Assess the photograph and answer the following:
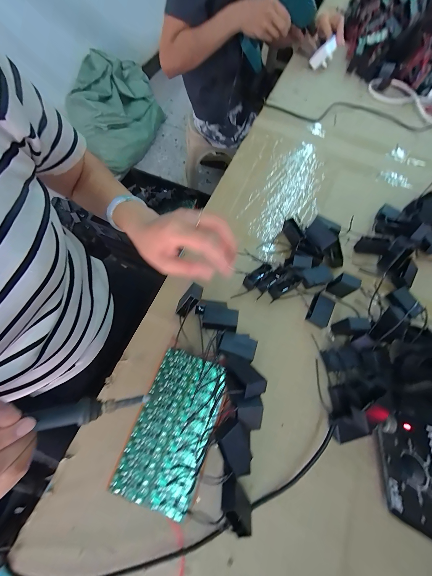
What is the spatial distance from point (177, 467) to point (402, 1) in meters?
1.196

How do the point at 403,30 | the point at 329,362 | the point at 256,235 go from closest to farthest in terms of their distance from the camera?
1. the point at 329,362
2. the point at 256,235
3. the point at 403,30

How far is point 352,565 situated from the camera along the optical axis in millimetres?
242

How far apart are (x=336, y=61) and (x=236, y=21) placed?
0.311m

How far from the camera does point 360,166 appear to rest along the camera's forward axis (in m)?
0.498

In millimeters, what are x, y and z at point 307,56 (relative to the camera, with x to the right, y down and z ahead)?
(276, -701, 659)

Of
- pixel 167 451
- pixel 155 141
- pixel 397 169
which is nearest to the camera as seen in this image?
pixel 167 451

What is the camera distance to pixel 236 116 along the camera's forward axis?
82.4cm

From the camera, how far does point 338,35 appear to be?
0.606m

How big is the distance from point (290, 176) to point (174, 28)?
574 mm

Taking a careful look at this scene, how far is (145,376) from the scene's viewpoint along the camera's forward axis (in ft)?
1.033

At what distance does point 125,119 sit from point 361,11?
1.238 meters

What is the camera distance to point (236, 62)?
0.643m

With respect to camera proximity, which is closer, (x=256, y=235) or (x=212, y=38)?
(x=256, y=235)

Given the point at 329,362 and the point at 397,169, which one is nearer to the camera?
the point at 329,362

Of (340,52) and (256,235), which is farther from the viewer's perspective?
(340,52)

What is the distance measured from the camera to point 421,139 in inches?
21.49

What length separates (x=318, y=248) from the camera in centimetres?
36.6

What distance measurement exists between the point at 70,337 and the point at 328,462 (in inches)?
16.05

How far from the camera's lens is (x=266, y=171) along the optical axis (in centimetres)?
46.9

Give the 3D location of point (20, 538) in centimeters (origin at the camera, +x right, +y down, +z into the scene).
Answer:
(-21.2, 27.2, 23.6)

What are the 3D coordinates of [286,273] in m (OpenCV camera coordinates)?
(0.113, -0.024, 0.346)

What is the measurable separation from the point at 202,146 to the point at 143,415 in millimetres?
1117
